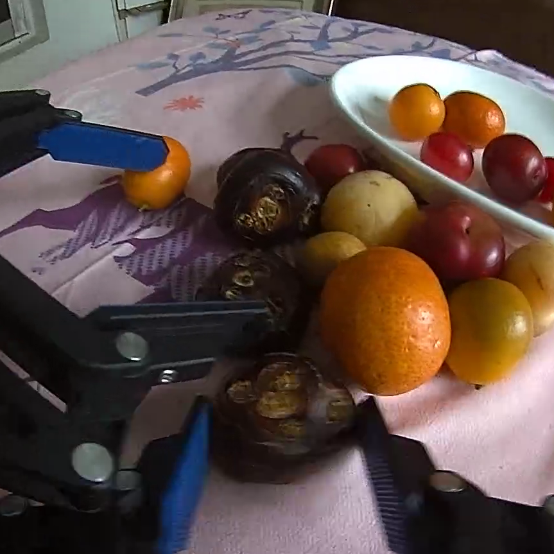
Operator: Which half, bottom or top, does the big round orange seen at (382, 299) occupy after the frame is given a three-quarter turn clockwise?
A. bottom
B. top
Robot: B
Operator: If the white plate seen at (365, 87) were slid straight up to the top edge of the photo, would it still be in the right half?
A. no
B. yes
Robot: B
